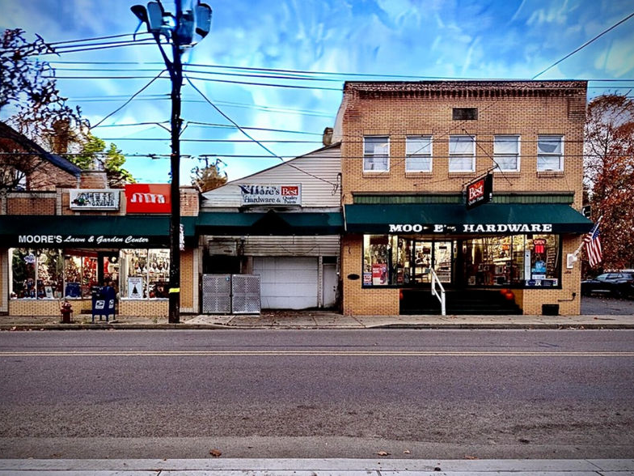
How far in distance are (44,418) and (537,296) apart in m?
16.1

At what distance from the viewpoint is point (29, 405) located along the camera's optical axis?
568 centimetres

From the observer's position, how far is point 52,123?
17590mm

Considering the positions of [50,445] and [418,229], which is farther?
[418,229]

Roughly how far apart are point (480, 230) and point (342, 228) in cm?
488

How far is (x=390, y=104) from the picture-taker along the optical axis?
54.1ft

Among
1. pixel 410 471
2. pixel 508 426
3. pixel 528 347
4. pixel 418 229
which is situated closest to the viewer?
pixel 410 471

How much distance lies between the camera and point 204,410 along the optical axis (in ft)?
18.1

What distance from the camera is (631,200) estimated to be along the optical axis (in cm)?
2749

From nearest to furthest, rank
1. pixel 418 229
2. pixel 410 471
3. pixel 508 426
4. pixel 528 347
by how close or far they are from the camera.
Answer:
pixel 410 471, pixel 508 426, pixel 528 347, pixel 418 229

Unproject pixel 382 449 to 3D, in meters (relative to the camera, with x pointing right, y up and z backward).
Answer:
(0.67, -2.17, -4.44)

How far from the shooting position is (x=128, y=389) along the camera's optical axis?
637 centimetres

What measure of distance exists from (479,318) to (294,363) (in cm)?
943

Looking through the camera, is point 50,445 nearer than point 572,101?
Yes

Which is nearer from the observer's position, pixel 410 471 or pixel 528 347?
pixel 410 471

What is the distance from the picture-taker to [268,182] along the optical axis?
17.9m

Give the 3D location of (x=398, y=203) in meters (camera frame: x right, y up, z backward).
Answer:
(3.07, 1.30, -16.41)

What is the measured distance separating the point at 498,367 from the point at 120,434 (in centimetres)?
638

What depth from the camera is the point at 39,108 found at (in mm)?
16300

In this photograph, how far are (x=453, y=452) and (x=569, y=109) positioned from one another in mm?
16119

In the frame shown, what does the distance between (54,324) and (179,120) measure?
7692 millimetres

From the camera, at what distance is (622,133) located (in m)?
28.2

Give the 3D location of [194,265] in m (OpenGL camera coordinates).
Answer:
(-4.66, -1.03, -16.25)
